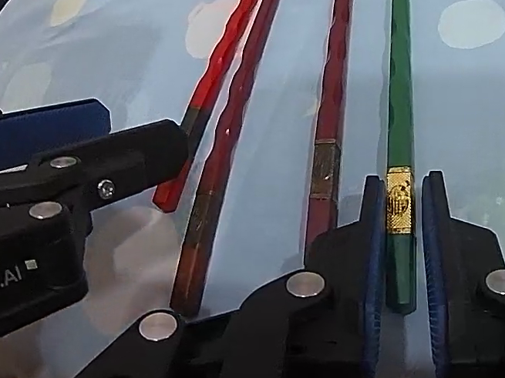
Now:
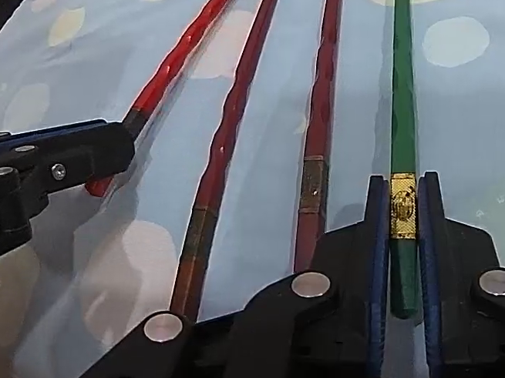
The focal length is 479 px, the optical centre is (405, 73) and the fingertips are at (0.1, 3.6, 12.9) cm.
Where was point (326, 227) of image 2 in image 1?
[337, 213]
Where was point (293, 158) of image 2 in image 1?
[303, 142]
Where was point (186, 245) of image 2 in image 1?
[189, 231]
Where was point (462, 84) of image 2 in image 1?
[478, 66]
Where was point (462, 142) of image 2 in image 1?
[480, 126]
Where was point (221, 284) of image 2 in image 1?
[227, 271]
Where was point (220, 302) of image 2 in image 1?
[226, 290]
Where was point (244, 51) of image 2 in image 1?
[251, 31]
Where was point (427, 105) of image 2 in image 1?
[430, 94]
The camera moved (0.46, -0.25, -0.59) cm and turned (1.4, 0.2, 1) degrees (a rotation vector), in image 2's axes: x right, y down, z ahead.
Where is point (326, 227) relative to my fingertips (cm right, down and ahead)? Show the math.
In image 1: (337, 213)
Lens distortion: too large to triangulate
Depth by eye ≈ 13.6 cm
Right of the camera ≈ -2.4 cm
Down from the camera ≈ 4.6 cm
From the fingertips = (right, down, depth) - fingertips = (-2.4, 4.6, 13.6) - (0.1, 3.6, 12.9) = (-2.5, 1.0, 0.7) cm
If I closed now, would that point be between the fingertips? maybe
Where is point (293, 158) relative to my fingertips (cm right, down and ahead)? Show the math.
In image 1: (303, 142)
Lens distortion: small
With the camera's turn undone = (303, 142) rotated by (-1.4, -0.2, -1) degrees = (302, 156)
Parallax in x = 302 - 293 = 9 px, too small to triangulate
Depth by eye ≈ 15.5 cm
Right of the camera ≈ -3.8 cm
Down from the camera ≈ 2.9 cm
From the fingertips = (right, down, depth) - fingertips = (-3.8, 2.9, 15.5) - (0.1, 3.6, 12.9) = (-3.9, -0.7, 2.6) cm
If I closed now, would that point be between the fingertips? no
